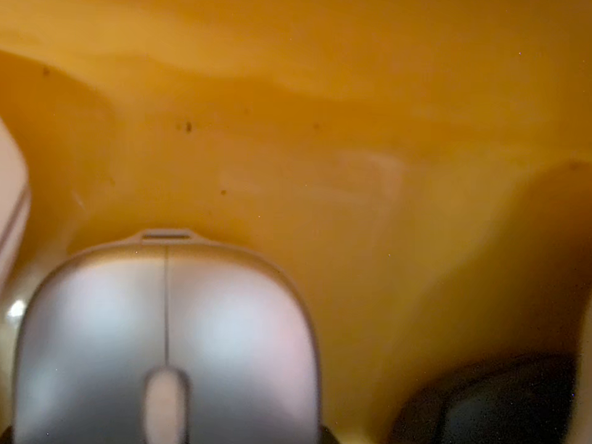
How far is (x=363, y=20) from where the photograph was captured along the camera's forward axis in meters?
0.08

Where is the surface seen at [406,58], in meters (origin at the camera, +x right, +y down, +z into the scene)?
(0.019, -0.028, 0.085)

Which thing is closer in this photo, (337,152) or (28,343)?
(28,343)

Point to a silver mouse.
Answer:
(164,358)

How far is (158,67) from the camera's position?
0.238ft

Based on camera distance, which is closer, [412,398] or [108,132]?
[108,132]

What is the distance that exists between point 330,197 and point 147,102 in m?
0.04

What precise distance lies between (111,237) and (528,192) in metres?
0.09

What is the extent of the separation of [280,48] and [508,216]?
58 mm

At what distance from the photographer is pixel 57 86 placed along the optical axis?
0.07m

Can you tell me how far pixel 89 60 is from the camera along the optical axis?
69mm

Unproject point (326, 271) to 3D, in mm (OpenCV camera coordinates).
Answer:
(5, 10, 94)

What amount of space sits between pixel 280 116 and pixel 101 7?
3.8 cm

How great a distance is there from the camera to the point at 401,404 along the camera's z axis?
0.11 m

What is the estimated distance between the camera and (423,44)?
0.09 meters

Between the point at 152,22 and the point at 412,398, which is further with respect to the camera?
the point at 412,398

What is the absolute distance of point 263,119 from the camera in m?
0.08

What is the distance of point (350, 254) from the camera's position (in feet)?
0.31
